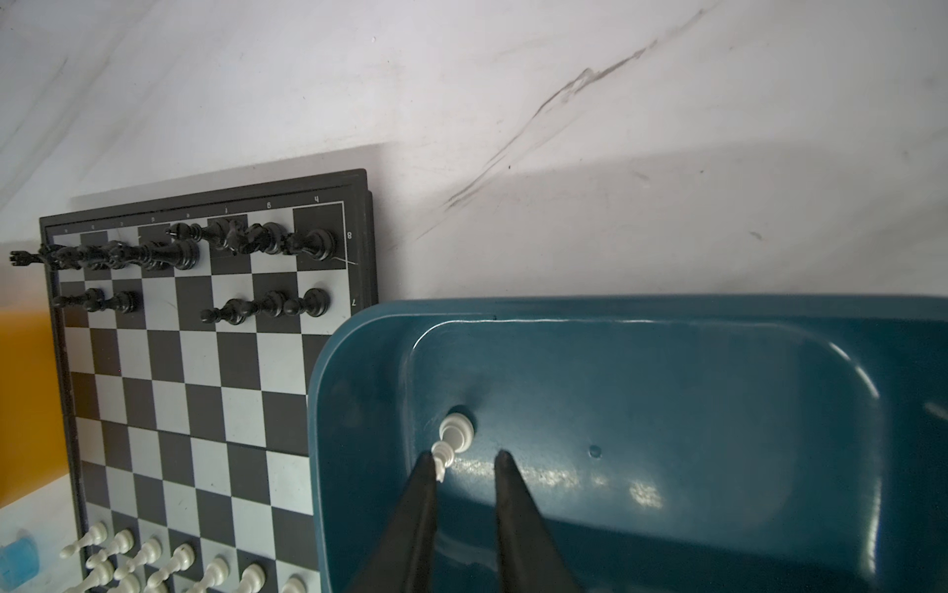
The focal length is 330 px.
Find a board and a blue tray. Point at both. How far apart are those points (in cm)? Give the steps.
Board: at (185, 394), depth ≈ 23.7 cm
Blue tray: at (726, 435), depth ≈ 15.2 cm
Offset across the image ≈ 31.9 cm
Depth offset = 23.7 - 15.2 = 8.5 cm
Straight-line distance = sqrt(offset across the image^2 + depth offset^2) = sqrt(31.9^2 + 8.5^2) = 33.0 cm
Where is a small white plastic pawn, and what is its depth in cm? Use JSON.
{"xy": [123, 540], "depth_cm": 26.4}
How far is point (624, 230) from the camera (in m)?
0.162
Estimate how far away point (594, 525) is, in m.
0.173
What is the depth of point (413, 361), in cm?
19.7
